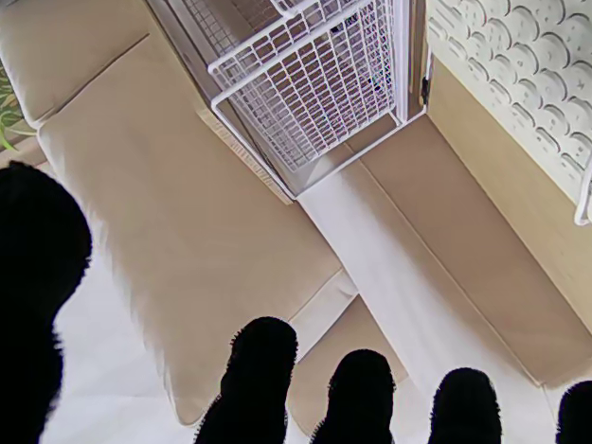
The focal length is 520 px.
The surface at (175, 134) is more remote from the camera than the surface at (531, 374) by one hundred five millimetres.
The camera depth at the surface at (129, 433) is five hundred seven millimetres.
As the crow flies, the surface at (337, 239) to the surface at (547, 360) is two hundred thirty millimetres.
The camera sees the surface at (547, 360) at a depth of four hundred ninety-three millimetres.
The z-distance from the camera to the surface at (161, 413) is five hundred sixteen millimetres.
The surface at (337, 239) lies at roughly five hundred forty-six millimetres from the camera.
